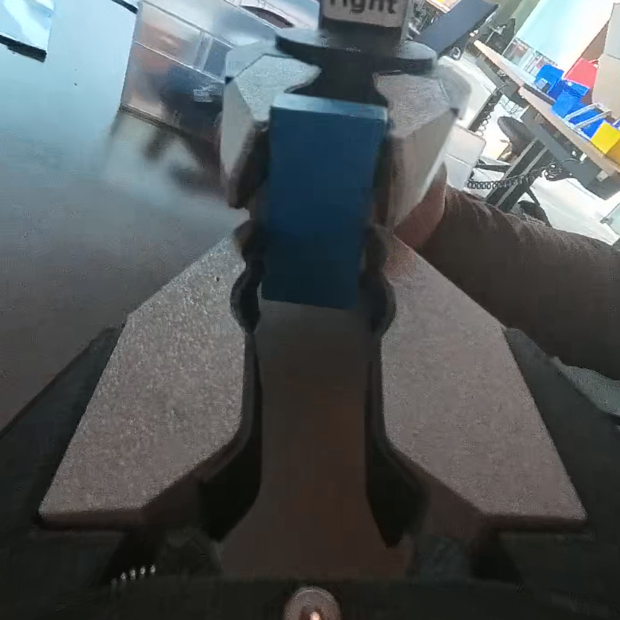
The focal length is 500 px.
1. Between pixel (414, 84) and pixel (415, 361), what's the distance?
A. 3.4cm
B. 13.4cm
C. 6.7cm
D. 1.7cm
B
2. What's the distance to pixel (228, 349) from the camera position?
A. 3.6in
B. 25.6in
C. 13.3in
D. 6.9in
A
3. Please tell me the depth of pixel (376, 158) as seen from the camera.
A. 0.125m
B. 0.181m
A
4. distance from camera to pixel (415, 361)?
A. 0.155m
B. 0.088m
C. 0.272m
B
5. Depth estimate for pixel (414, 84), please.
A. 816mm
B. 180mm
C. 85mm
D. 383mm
B
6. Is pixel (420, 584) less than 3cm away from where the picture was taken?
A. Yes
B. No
B
